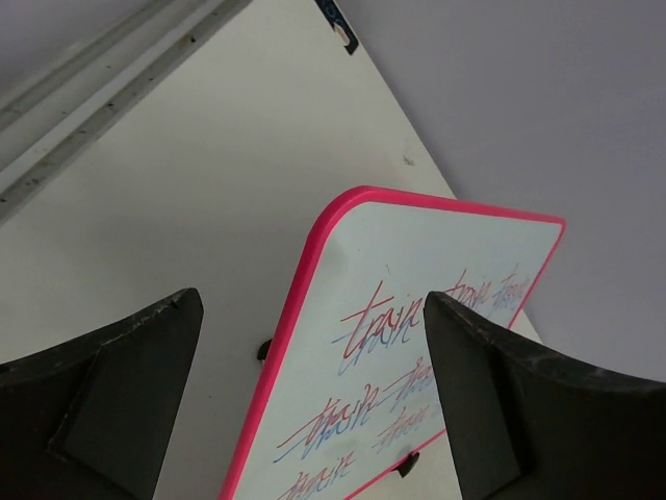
Query: Distance of the surface at (103, 99) from camera < 20 centimetres?
Result: Nope
Query: Given the surface at (67, 272) and the surface at (160, 167), return the one closer to the camera.
Result: The surface at (67, 272) is nearer.
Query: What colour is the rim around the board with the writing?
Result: Bright pink
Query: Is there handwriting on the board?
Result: Yes, there is.
Query: What distance is the surface at (520, 414) from the camera at? No need to be exact.
Result: It's roughly 8 centimetres from the lens.
Query: What distance separates the whiteboard located at (416, 261) from the camera? No need to be exact.
Result: Around 23 centimetres.
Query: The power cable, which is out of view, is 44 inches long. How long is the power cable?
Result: The power cable is 44 inches long.
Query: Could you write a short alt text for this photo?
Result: A robot gripper's dark fingers in front of a small board with the word "train" written on it several times.
